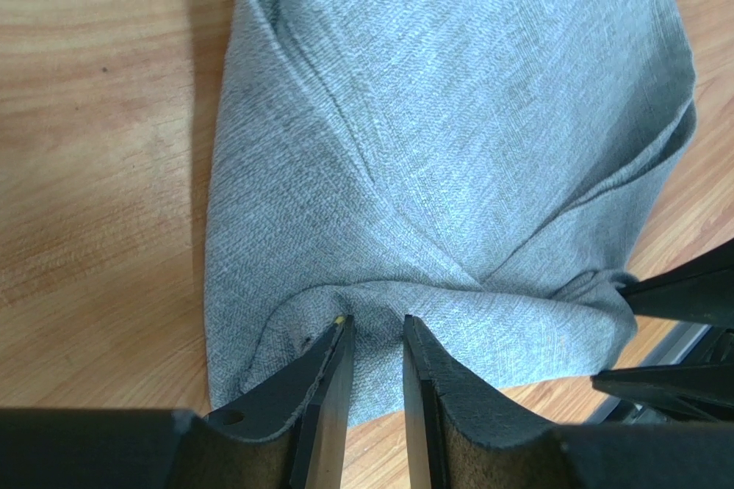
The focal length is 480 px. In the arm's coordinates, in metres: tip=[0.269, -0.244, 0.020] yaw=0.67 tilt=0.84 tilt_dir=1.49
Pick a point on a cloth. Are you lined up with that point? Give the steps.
Cloth: at (454, 134)
Where the gripper would land, going straight down: (361, 321)
Offset right in the image ≈ 0.045 m
Offset up in the image ≈ 0.058 m
Image right, in the arm's axes = (cos(yaw), sin(yaw)) = (cos(0.67), sin(0.67)) = (0.784, 0.621)
Image up, in the arm's axes = (-sin(yaw), cos(yaw)) = (-0.621, 0.784)
Move = offset right * image right + offset up * image up = 0.045 * (0.784, 0.621) + 0.058 * (-0.621, 0.784) = (-0.001, 0.073) m
Goal = tip + move = (0.269, -0.244) + (-0.001, 0.073) = (0.268, -0.171) m
Distance to move = sqrt((-0.001)^2 + 0.073^2) = 0.073 m
Lined up (within 0.02 m)? 0.073 >= 0.02, so no
